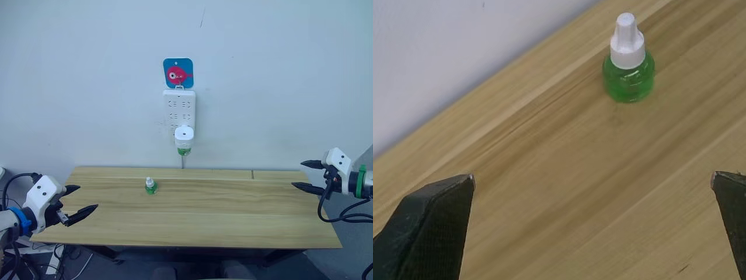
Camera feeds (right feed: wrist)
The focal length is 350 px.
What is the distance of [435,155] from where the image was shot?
35.6 centimetres

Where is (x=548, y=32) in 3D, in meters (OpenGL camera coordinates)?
(-0.012, 0.118, -0.389)

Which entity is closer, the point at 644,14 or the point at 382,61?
the point at 382,61

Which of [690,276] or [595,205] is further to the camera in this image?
[595,205]

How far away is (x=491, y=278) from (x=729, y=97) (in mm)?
256

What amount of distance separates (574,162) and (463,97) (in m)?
0.146

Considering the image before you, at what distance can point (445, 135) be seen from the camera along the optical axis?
0.363 meters

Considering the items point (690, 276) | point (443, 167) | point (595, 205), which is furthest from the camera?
point (443, 167)

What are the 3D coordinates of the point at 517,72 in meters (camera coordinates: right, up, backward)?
(-0.045, 0.072, -0.379)

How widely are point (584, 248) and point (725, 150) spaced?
13.9cm

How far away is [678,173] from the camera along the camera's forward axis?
284 mm

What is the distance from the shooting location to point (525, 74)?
1.233 feet

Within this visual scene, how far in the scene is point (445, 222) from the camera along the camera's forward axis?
0.258 ft

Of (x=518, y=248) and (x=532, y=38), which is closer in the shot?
(x=518, y=248)

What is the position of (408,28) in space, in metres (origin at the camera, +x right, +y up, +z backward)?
(-0.125, 0.092, -0.295)

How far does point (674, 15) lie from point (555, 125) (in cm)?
16.9

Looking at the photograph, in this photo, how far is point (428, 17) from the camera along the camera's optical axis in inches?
11.77

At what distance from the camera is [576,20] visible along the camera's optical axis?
39.4 cm

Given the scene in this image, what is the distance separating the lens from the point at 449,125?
36.6 cm

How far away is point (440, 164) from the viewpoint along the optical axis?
1.147 ft

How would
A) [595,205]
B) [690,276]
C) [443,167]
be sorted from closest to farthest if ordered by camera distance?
[690,276] < [595,205] < [443,167]

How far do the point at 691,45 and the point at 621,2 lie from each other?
98 millimetres

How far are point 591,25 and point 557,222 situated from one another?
0.218 meters
